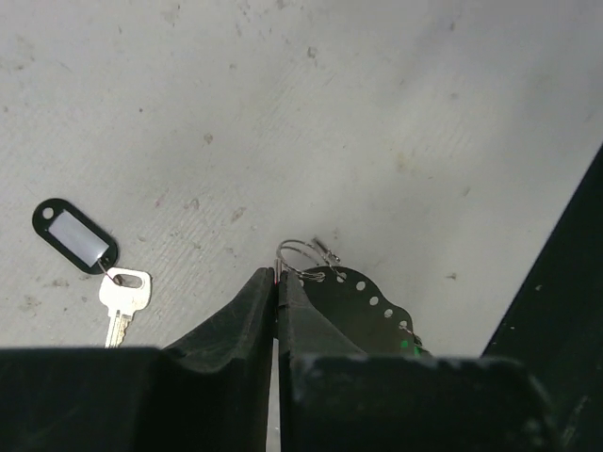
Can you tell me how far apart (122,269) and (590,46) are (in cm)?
31.1

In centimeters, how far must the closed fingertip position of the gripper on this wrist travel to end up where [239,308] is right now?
4.8

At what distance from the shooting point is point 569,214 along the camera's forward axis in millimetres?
245

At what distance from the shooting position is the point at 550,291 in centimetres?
23.7

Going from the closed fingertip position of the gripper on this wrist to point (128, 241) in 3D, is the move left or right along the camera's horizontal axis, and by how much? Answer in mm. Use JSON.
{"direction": "left", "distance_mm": 81}

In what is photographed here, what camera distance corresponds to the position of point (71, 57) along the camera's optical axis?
216 mm

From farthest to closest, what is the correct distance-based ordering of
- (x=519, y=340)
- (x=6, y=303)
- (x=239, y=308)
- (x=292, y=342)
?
(x=519, y=340)
(x=6, y=303)
(x=239, y=308)
(x=292, y=342)

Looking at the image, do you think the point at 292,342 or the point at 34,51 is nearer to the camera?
the point at 292,342

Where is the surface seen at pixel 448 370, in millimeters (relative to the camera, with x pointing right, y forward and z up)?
(12, 32, -11)

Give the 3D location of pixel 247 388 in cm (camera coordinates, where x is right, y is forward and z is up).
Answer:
(-1.0, 7.3, -2.9)

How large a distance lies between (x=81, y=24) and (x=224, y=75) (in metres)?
0.082

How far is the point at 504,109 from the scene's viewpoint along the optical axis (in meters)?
0.247

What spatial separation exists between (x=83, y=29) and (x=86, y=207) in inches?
3.86

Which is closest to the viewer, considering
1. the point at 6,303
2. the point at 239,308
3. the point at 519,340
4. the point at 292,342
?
the point at 292,342

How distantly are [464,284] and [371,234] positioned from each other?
6.1cm

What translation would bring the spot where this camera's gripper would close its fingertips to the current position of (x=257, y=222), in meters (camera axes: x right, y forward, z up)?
(-0.015, 0.070, 0.020)

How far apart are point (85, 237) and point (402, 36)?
0.211 meters

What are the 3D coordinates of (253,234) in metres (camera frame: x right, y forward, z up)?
(-0.026, 0.218, -0.004)

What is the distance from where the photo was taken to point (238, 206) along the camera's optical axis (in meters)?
0.219

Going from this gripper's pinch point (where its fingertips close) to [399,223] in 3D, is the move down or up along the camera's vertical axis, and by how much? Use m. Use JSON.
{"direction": "up", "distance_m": 0.020}

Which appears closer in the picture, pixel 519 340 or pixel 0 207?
pixel 0 207

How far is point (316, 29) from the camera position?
0.236 metres

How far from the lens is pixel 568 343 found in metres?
0.234

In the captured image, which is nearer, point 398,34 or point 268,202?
point 268,202

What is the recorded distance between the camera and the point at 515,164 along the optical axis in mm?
245

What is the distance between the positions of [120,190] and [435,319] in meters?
0.184

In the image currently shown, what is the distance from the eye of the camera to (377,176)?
23.2 centimetres
